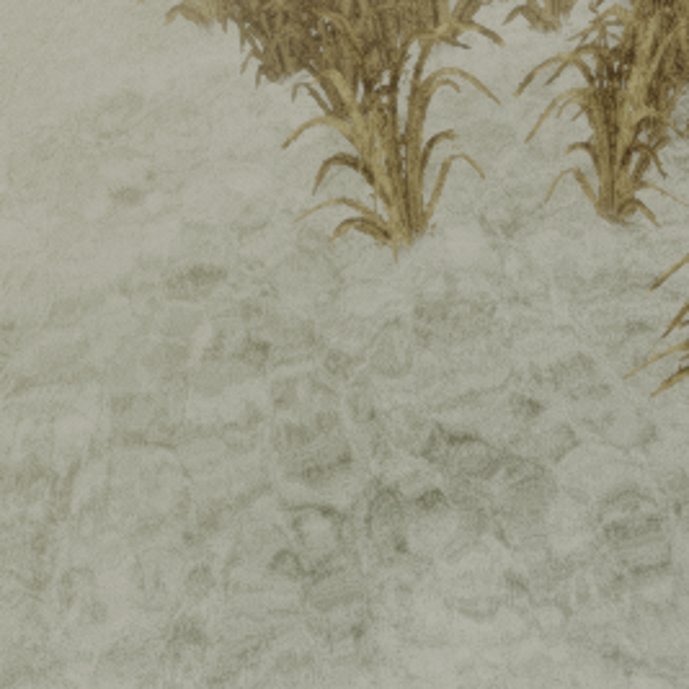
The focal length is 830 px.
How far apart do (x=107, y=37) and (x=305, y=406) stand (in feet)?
15.5

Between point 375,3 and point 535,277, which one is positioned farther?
point 375,3

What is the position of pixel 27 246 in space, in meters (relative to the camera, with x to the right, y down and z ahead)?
(-2.44, -0.75, 5.98)

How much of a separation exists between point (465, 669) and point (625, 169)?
8.72 feet

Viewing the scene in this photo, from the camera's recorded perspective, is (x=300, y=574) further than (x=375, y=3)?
No

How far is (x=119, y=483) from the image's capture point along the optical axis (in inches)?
185

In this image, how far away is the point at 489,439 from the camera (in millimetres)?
4490

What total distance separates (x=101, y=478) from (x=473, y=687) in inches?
87.6

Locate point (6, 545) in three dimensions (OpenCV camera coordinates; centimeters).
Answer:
(-194, 114, 458)

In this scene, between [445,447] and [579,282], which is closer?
[445,447]

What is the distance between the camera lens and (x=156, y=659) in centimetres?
412

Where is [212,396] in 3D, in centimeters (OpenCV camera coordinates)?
(-81, 30, 492)

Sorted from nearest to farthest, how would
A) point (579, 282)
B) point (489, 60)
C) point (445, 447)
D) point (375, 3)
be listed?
point (445, 447) < point (579, 282) < point (375, 3) < point (489, 60)

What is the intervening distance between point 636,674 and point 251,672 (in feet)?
5.36

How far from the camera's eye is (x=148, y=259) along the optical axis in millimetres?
5661

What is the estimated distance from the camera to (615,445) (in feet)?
14.3

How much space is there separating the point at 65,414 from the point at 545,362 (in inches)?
111

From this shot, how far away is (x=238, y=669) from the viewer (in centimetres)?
404

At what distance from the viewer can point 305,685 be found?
3.96 m

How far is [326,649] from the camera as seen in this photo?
403 centimetres

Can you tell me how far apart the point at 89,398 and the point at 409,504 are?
208cm

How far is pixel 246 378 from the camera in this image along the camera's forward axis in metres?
4.96

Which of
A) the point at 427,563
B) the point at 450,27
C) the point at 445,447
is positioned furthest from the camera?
the point at 445,447
